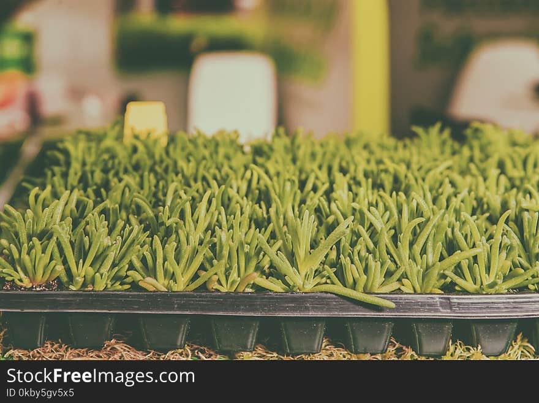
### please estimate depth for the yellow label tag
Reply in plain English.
About 21.8 inches from the camera.

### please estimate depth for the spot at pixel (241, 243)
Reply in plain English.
About 15.2 inches from the camera.

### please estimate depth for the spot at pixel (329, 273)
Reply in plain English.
About 14.9 inches from the camera.

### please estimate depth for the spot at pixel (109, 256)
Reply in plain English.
About 15.0 inches from the camera.

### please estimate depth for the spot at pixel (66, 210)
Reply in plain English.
About 16.3 inches from the camera.

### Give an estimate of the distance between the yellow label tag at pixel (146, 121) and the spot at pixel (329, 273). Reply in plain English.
I get 8.8 inches.

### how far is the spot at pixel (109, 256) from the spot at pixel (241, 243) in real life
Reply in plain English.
It's about 2.4 inches.

